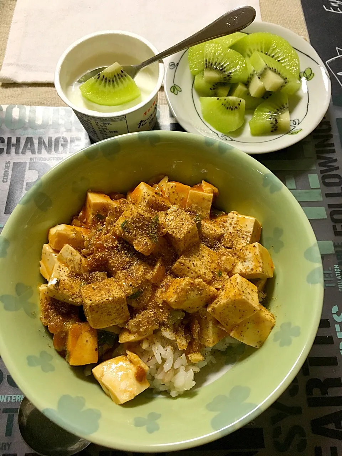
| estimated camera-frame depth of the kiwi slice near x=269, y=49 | 366 mm |
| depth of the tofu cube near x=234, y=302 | 239 mm |
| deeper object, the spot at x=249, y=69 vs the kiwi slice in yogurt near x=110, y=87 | the spot at x=249, y=69 |
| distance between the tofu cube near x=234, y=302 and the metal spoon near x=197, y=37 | 183 mm |
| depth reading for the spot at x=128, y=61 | 327 mm |
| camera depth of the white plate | 345 mm |
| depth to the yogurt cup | 326 mm |
